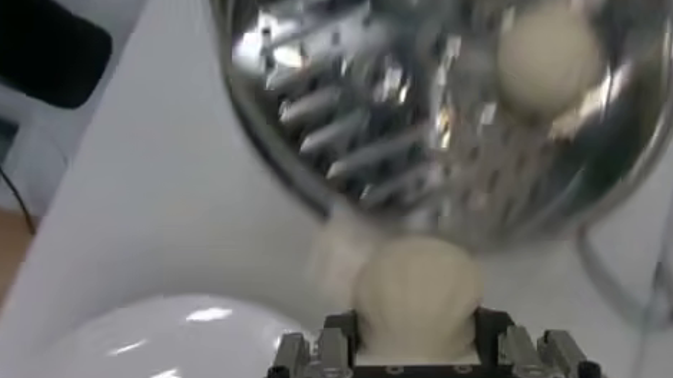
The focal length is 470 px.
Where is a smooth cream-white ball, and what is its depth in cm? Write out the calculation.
Location: (550, 47)
Opposite edges: (501, 93), (592, 26)
Size in the image = √((592 - 501)² + (93 - 26)²) = 113 px
True size ≈ 7.2 cm
Depth = focal length × true size / size in the image = 470 × 7.2 / 113 = 29.9 cm
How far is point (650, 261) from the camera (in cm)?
52.0
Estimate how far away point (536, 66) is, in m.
0.305
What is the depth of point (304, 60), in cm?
30.9
